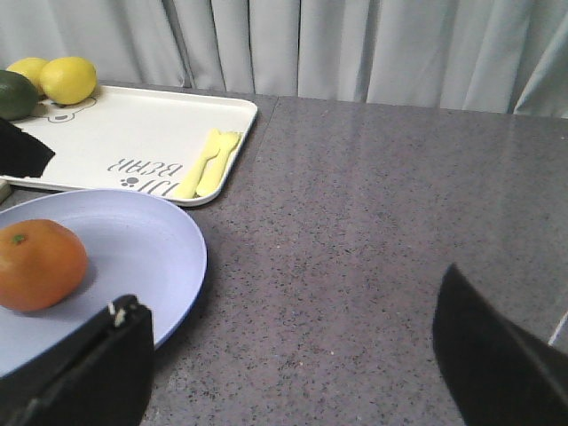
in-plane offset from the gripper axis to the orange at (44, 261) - 183 mm left, 87 mm down.
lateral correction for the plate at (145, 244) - Left.
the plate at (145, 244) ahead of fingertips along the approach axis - 278 mm.
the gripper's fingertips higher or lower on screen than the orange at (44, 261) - Lower.
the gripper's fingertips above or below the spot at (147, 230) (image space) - Below.
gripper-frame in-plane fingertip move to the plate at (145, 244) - 135 mm left, 113 mm down.
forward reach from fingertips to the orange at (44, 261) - 197 mm.
